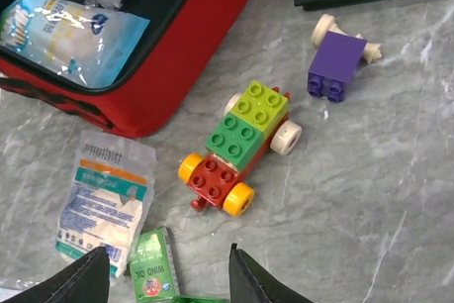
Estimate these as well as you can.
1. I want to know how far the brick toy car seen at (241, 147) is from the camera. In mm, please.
288 mm.
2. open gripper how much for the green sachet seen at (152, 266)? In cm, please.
3.9 cm.
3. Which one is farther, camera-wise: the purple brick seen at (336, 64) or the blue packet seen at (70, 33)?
The blue packet.
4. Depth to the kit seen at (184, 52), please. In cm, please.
31.6 cm.
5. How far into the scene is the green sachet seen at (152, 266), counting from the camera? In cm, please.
31.9 cm.
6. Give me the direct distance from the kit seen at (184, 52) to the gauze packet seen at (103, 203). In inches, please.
5.7 in.
